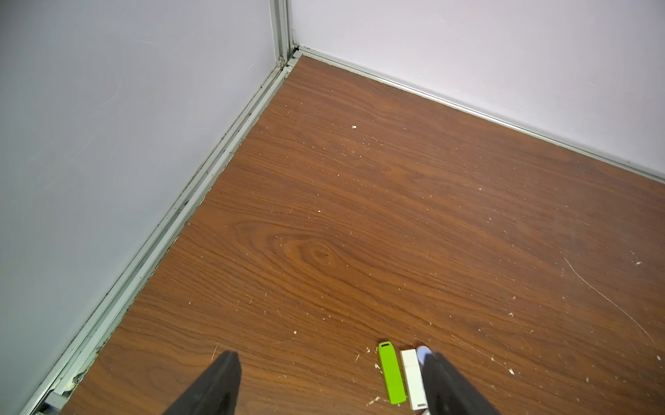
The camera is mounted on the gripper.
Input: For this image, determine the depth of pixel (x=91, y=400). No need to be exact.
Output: 23 centimeters
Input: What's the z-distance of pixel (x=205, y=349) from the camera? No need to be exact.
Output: 26 centimeters
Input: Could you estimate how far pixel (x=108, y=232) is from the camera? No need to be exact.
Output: 28 centimeters
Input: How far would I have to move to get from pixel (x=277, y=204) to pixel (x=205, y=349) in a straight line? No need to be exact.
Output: 19 centimeters
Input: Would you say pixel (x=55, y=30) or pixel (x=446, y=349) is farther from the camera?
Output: pixel (x=446, y=349)
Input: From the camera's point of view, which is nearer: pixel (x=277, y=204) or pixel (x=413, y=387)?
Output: pixel (x=413, y=387)
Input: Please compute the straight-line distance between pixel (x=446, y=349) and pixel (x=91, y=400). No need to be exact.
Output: 39 centimeters
